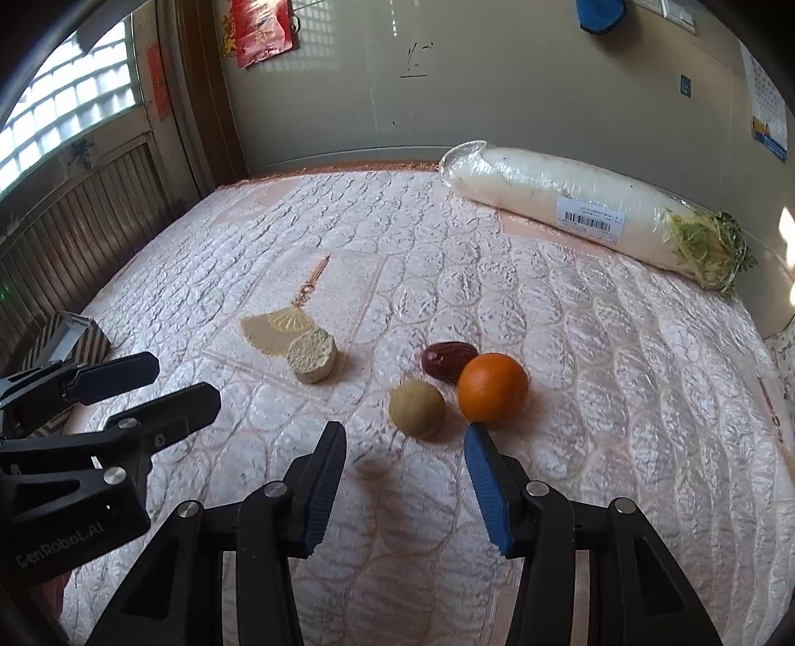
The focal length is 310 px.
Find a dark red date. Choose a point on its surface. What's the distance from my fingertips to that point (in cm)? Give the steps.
Where the fingertips would meet: at (401, 436), depth ≈ 12.9 cm
Dark red date: at (448, 359), depth ≈ 14.0 cm
Ahead = object depth − fingertip depth = 14.0 − 12.9 = 1.1 cm
Right of the fingertips ≈ 2.2 cm
Down from the fingertips ≈ -3.3 cm
Straight-line distance = √(ahead² + right² + down²) = √(1.1² + 2.2² + (-3.3)²) = 4.1 cm
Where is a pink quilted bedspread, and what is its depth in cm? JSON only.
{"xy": [572, 348], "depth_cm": 15.6}
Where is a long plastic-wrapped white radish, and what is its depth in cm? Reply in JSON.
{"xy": [587, 209], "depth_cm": 19.6}
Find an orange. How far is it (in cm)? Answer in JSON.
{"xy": [492, 386], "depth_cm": 11.4}
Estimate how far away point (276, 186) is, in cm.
40.5
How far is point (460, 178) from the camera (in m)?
0.26
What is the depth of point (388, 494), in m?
0.12
